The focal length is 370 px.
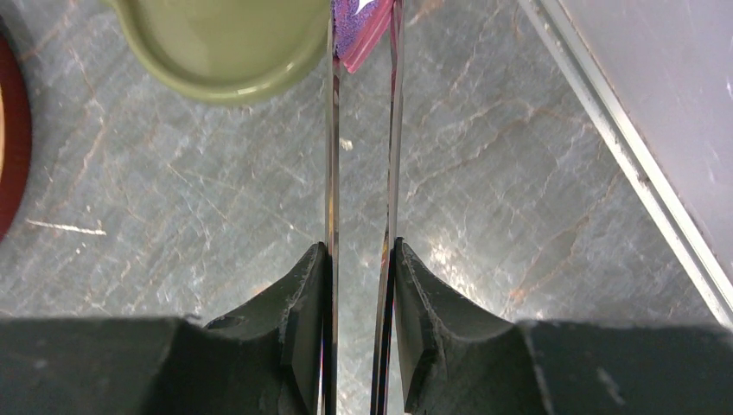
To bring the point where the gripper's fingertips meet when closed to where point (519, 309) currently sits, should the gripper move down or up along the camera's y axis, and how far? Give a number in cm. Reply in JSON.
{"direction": "down", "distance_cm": 5.2}

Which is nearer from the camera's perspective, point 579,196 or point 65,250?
point 579,196

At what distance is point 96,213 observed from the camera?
0.946 ft

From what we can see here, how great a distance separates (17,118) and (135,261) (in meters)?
0.136

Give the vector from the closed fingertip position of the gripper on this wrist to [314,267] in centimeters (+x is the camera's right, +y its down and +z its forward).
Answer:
(-1.4, 0.1, -3.7)

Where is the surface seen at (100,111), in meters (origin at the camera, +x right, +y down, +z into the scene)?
(-0.204, -0.075, 0.286)

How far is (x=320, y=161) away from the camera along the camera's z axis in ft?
0.877

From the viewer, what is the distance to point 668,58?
0.226 m

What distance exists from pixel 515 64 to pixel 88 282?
1.170ft

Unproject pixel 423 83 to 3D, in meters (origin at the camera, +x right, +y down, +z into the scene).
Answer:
(0.040, -0.087, 0.258)

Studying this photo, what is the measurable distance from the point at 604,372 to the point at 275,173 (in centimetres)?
25.8

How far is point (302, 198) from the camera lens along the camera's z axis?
27.0 cm

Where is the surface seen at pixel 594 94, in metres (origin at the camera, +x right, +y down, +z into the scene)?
(0.154, -0.076, 0.248)

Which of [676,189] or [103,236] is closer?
[676,189]

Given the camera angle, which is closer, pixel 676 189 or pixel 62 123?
pixel 676 189

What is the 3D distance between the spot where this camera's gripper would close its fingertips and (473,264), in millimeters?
134

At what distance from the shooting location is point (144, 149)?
282 millimetres

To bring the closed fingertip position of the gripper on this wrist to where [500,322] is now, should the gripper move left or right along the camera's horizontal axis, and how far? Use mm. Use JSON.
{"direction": "right", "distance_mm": 29}

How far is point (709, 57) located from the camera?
8.00 inches

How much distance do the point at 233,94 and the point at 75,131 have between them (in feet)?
0.454

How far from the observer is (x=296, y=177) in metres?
0.270

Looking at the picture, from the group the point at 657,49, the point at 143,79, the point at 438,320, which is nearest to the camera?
the point at 438,320

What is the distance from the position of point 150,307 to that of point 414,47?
274 mm

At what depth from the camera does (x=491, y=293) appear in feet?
0.841

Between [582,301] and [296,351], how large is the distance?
24.4 cm

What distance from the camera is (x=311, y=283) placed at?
100mm

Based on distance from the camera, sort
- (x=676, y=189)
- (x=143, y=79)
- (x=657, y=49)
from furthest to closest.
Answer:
(x=143, y=79), (x=676, y=189), (x=657, y=49)
